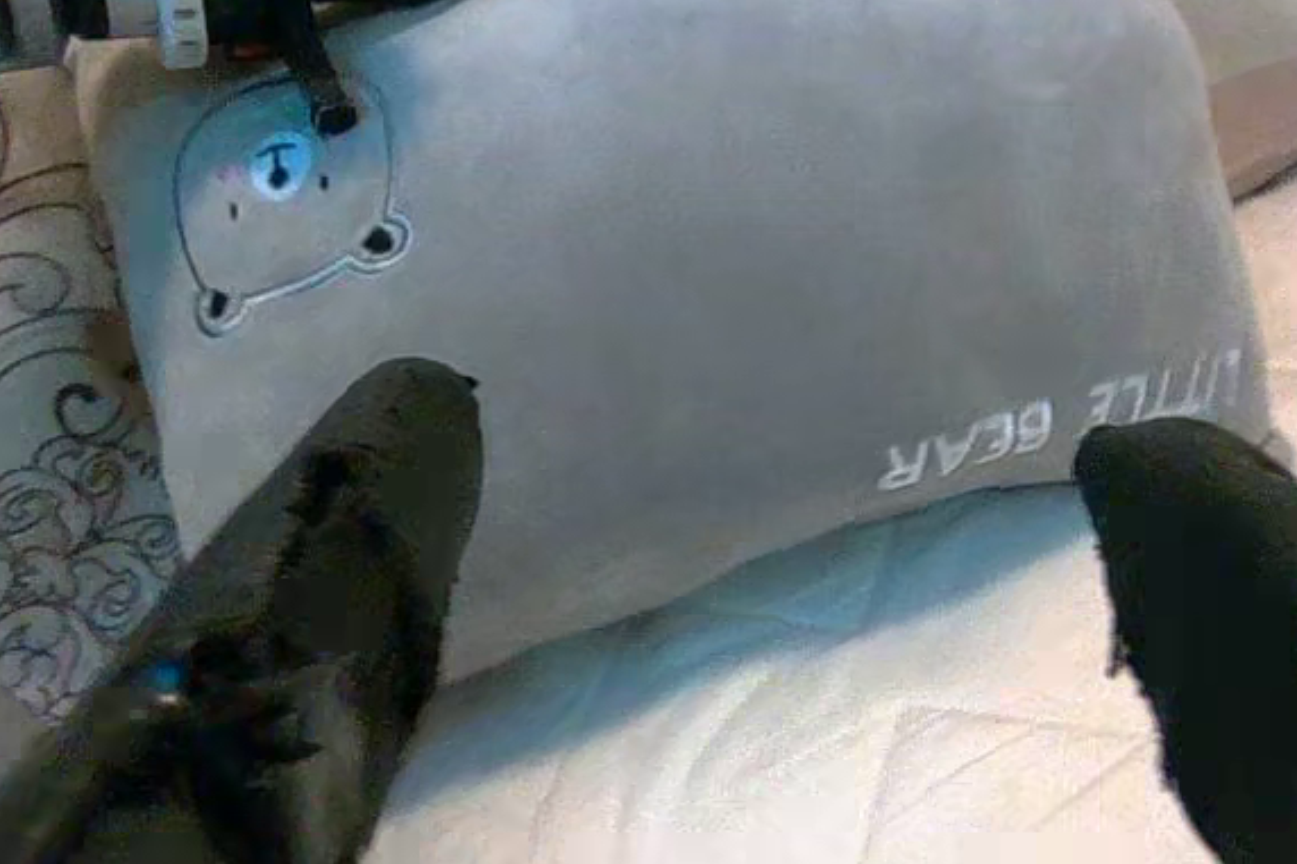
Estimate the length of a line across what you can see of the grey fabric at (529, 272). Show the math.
Real size ~ 38.5 cm
Edges: (150, 386), (1197, 73)
Size in pixels = sqrt((1197 - 150)**2 + (386 - 73)**2) = 1093 px
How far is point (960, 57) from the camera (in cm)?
30.1
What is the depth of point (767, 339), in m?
0.285
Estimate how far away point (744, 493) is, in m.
0.298
